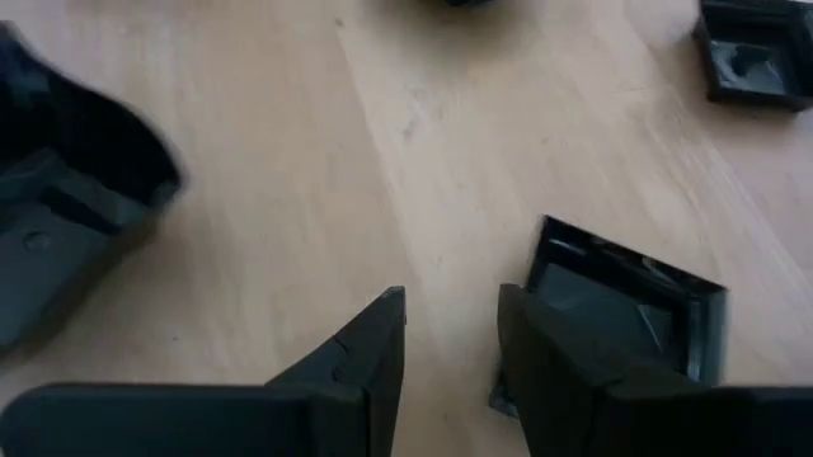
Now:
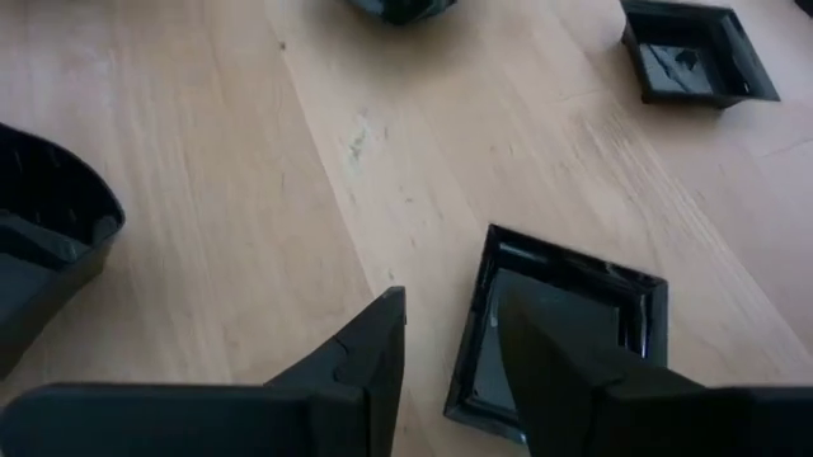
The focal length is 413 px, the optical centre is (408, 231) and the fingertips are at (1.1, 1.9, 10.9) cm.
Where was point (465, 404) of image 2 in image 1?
[507, 395]
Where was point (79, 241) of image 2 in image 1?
[138, 203]
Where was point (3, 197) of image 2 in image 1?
[66, 153]
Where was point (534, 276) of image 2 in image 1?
[584, 273]
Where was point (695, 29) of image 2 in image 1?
[774, 26]
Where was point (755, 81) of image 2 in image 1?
out of view
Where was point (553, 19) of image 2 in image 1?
[616, 10]
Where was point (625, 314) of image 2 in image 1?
[676, 320]
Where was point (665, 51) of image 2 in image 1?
[737, 48]
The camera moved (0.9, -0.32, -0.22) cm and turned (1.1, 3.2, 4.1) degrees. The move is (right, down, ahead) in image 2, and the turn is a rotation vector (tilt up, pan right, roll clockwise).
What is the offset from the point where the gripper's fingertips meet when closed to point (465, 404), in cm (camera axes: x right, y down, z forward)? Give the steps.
Same point in image 1: (507, 395)
Lens distortion: small
With the camera's turn undone = (507, 395) rotated by (-1.1, -3.2, -4.1) degrees = (495, 395)
Parallax in x = 495 - 465 = 30 px
Pixels from centre = 495 - 408 = 87 px
Depth = (focal length * move right - pixels from centre * move ahead) / parallax = (413 * 0.9 - 87 * (-0.22)) / 30 = (371.7 - (-19.14)) / 30 = 390.84 / 30 = 13.0 cm
Right of the camera = (x - centre x) * depth / focal length = (465 - 408) * 13.0 / 413 = 1.8 cm
Down from the camera = (y - centre y) * depth / focal length = (404 - 231) * 13.0 / 413 = 5.4 cm
From the fingertips = (right, down, depth) - fingertips = (1.8, 5.4, 13.0) - (1.1, 1.9, 10.9) = (0.7, 3.5, 2.1) cm
Between the fingers? no
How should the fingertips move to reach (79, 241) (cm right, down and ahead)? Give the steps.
Same point in image 1: (138, 203)
Lens distortion: small
With the camera's turn undone = (138, 203) rotated by (-1.1, -3.2, -4.1) degrees = (103, 231)
Parallax in x = 103 - 79 = 24 px
Pixels from centre = 103 - 408 = -305 px
Depth = (focal length * move right - pixels from centre * move ahead) / parallax = (413 * 0.9 - (-305) * (-0.22)) / 24 = (371.7 - 67.1) / 24 = 304.6 / 24 = 12.7 cm
Right of the camera ~ -10.3 cm
Down from the camera ~ 0.3 cm
From the fingertips = (right, down, depth) - fingertips = (-10.3, 0.3, 12.7) - (1.1, 1.9, 10.9) = (-11.4, -1.6, 1.8) cm
Between the fingers? no
